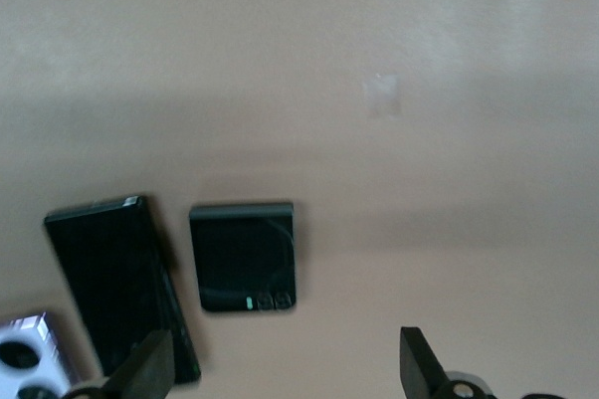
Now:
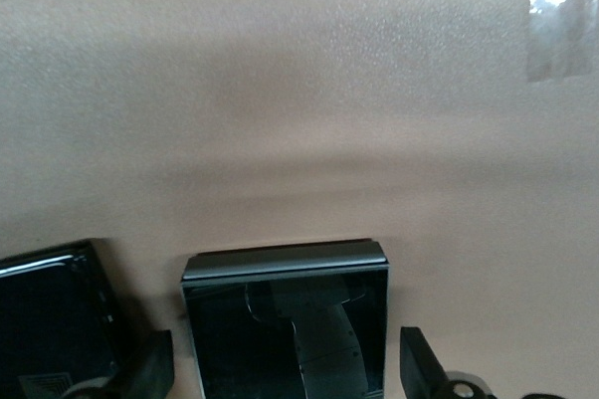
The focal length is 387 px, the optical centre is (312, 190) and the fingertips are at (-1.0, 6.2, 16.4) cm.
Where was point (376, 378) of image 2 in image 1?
[291, 278]
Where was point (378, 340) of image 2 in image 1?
[290, 254]
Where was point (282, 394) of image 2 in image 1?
[240, 283]
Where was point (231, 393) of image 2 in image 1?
[212, 281]
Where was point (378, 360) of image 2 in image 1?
[289, 266]
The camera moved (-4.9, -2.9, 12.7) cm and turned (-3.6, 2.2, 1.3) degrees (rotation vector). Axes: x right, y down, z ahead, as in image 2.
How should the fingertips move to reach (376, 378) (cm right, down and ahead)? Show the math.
Same point in image 1: (291, 278)
Lens distortion: small
Without the rotation = (291, 278) rotated by (3.6, -2.2, -1.3) degrees = (278, 254)
Disparity in y = 254 - 378 = -124 px
Pixels from centre = 254 - 190 = 64 px
Depth = (focal length · move down - pixels from centre · move ahead) / disparity = (387 · (-2.9) - 64 · 12.7) / (-124) = (-1122.3 - 812.8) / (-124) = -1935.1 / (-124) = 15.6 cm
Right of the camera = (x - centre x) · depth / focal length = (376 - 312) · 15.6 / 387 = 2.6 cm
Down from the camera = (y - centre y) · depth / focal length = (378 - 190) · 15.6 / 387 = 7.6 cm
From the fingertips = (right, down, depth) - fingertips = (2.6, 7.6, 15.6) - (-1.0, 6.2, 16.4) = (3.6, 1.4, -0.8) cm
Would the fingertips close on that exact spot? maybe
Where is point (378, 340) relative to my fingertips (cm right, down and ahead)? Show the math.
Same point in image 1: (290, 254)
Lens distortion: small
Without the rotation = (290, 254) rotated by (3.6, -2.2, -1.3) degrees = (276, 230)
Disparity in y = 230 - 340 = -110 px
Pixels from centre = 230 - 190 = 40 px
Depth = (focal length · move down - pixels from centre · move ahead) / disparity = (387 · (-2.9) - 40 · 12.7) / (-110) = (-1122.3 - 508) / (-110) = -1630.3 / (-110) = 14.8 cm
Right of the camera = (x - centre x) · depth / focal length = (378 - 312) · 14.8 / 387 = 2.5 cm
Down from the camera = (y - centre y) · depth / focal length = (340 - 190) · 14.8 / 387 = 5.7 cm
From the fingertips = (right, down, depth) - fingertips = (2.5, 5.7, 14.8) - (-1.0, 6.2, 16.4) = (3.5, -0.5, -1.6) cm
Would the fingertips close on that exact spot? maybe
